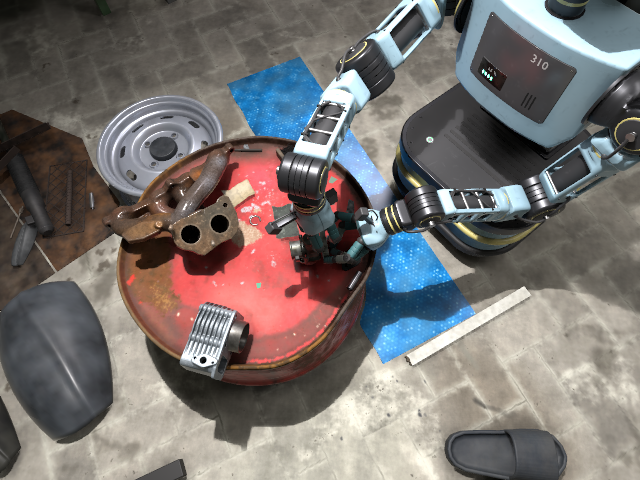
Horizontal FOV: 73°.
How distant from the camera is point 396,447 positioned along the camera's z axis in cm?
106.1

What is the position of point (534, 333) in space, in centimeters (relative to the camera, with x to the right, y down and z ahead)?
(58.3, 25.4, 117.6)

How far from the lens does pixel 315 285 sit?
37.49 inches

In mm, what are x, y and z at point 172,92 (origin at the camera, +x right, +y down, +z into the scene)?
(-536, -536, 1570)

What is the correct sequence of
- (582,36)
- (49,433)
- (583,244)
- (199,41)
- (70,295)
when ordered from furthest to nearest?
(199,41), (583,244), (70,295), (49,433), (582,36)

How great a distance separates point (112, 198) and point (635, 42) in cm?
137.1

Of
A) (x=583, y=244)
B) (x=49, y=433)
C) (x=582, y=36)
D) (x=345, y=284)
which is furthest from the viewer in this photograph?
(x=583, y=244)

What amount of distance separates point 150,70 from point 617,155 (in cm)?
152.1

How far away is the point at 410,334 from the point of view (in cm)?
117.6

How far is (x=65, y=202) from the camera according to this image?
1.351m

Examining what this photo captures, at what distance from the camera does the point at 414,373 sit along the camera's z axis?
3.725ft

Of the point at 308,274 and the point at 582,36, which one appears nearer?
the point at 582,36

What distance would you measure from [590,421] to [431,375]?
399 mm

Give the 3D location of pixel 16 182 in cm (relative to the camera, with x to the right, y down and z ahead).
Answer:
(-94.9, -18.0, 135.1)

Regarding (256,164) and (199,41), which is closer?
(256,164)

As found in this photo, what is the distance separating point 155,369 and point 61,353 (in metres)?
0.229

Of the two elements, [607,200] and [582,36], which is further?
[607,200]

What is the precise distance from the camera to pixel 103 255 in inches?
50.99

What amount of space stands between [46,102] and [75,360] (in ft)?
3.271

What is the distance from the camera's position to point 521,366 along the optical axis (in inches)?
44.84

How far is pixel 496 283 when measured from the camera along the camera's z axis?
4.064 ft

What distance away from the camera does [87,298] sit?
123.4 cm

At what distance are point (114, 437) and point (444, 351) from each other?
87.3 cm
